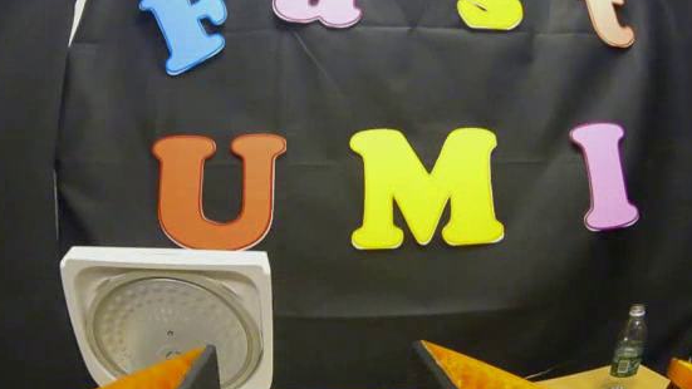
Q: Distance of pixel (454, 383) from the lens? Tell me briefly.
A: About 11.5 cm from the camera.
Q: When you look at this photo, can you tell me which of the two, pixel (524, 49) or pixel (199, 318), is positioned farther away from the camera that took it? Tell me briefly.
A: The more distant is pixel (524, 49).
Q: please estimate depth for pixel (337, 59)
Tell me briefly.
A: Roughly 88.3 cm.
Q: How far away from the viewer does pixel (437, 370) sit? Tell me briefly.
A: It's roughly 12.6 cm from the lens.
Q: i need the depth for pixel (467, 262)
Tell me briefly.
A: It's 85.4 cm away.
Q: What distance is there between pixel (35, 203) and pixel (454, 383)? Tell me briefly.
A: roughly 92.8 cm
Q: Looking at this photo, what's the depth of pixel (35, 203)? Tell me briefly.
A: Around 69.3 cm.
